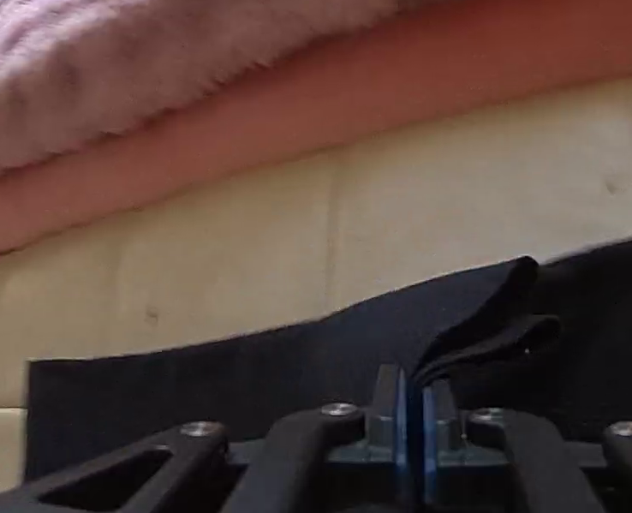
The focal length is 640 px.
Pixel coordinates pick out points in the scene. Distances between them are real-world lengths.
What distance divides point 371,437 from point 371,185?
0.277 m

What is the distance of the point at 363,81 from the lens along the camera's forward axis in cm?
39.0

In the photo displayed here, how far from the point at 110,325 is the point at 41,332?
93 mm

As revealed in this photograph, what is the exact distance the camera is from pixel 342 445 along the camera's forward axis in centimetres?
9.6

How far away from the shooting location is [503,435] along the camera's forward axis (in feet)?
0.293

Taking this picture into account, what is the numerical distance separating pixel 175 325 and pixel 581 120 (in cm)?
27.5

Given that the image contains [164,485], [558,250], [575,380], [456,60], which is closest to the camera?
[164,485]

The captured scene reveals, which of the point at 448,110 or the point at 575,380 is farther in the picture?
the point at 448,110

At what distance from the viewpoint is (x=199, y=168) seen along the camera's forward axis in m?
0.449

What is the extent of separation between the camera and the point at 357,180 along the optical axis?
371 millimetres

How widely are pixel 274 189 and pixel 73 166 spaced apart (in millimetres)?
233

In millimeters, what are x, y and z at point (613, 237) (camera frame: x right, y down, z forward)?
(136, -8, 271)

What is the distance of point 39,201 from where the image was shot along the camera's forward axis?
0.557 m

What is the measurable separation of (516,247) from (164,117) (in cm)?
30.1

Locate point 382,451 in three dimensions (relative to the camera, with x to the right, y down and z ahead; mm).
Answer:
(9, 30, 94)

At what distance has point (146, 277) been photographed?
44.3cm

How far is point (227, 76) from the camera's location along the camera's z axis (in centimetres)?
44.1

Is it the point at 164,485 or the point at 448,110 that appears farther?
the point at 448,110

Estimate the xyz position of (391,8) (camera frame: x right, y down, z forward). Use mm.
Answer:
(45, -156, 379)

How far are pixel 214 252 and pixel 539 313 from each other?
0.757 feet

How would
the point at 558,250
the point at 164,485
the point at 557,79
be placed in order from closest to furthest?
the point at 164,485 → the point at 558,250 → the point at 557,79

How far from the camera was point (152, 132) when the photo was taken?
485 mm

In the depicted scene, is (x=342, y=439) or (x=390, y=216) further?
(x=390, y=216)
